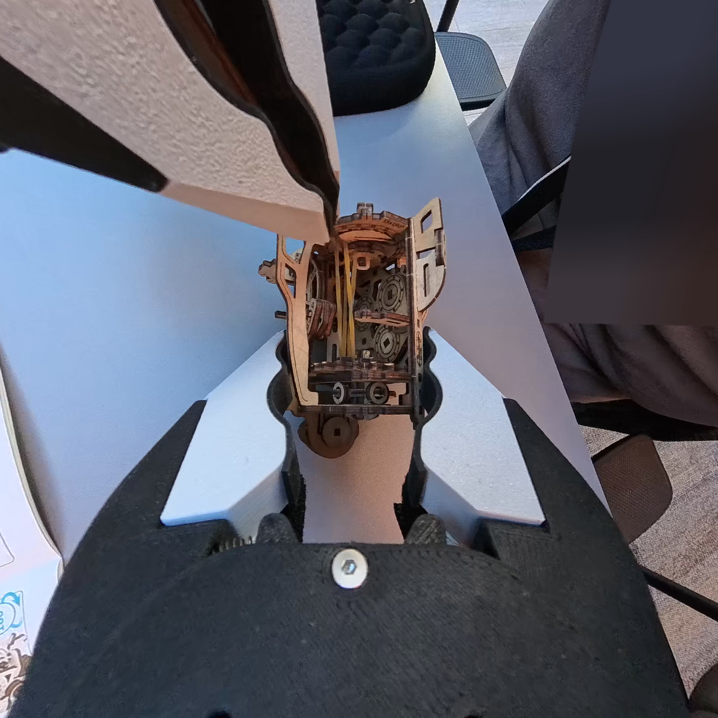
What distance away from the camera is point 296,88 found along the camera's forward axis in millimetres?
67

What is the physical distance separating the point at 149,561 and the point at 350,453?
0.411ft

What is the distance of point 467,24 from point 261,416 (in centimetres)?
179.4

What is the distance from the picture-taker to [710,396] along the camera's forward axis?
0.206m

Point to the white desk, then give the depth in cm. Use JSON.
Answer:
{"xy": [116, 310], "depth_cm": 15.5}

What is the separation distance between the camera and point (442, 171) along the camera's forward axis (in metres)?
0.211

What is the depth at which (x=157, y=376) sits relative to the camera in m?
0.156

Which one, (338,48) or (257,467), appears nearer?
(257,467)

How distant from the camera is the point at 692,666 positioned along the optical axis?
3.533 feet

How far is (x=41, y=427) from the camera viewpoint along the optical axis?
0.468 feet

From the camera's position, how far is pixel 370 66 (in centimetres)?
18.4

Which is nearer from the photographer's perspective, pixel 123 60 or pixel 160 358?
pixel 123 60

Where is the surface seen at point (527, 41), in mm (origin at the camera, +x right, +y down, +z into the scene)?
(121, -228, 216)

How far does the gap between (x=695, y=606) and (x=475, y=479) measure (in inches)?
33.09

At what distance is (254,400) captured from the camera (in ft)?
0.300

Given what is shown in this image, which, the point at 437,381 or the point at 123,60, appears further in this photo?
the point at 437,381

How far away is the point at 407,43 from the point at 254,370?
23.3cm

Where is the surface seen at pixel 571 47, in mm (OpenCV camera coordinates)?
(129, -188, 182)
